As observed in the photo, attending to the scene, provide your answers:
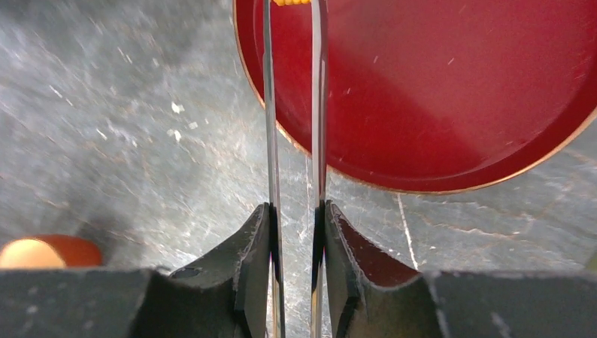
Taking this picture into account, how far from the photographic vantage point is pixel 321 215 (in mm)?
136

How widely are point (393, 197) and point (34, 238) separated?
0.949 feet

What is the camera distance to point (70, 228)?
12.13 inches

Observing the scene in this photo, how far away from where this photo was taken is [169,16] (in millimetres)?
296

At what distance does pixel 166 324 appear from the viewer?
38mm

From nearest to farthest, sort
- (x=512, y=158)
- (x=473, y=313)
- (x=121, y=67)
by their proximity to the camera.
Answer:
(x=473, y=313)
(x=512, y=158)
(x=121, y=67)

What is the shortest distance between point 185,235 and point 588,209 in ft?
1.12

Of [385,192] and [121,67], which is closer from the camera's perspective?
[385,192]

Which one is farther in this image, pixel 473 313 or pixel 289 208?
pixel 289 208

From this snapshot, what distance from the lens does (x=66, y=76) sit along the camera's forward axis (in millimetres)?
307

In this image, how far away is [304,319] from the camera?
284 millimetres

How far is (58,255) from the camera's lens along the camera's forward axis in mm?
250

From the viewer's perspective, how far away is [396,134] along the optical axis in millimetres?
271

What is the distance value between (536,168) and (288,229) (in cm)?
21.3

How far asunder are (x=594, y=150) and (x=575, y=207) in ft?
0.16

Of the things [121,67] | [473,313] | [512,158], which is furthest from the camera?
[121,67]

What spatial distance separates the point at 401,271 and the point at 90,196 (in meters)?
0.32

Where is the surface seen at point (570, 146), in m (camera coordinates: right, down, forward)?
(0.221, -0.018, 0.260)

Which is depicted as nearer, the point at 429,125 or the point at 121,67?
the point at 429,125

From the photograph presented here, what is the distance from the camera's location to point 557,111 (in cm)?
25.7

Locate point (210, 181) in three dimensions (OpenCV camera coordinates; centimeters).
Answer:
(-7.9, 1.1, 29.3)

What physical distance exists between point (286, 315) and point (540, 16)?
326 mm

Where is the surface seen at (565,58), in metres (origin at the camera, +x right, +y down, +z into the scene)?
(0.214, -0.088, 0.257)
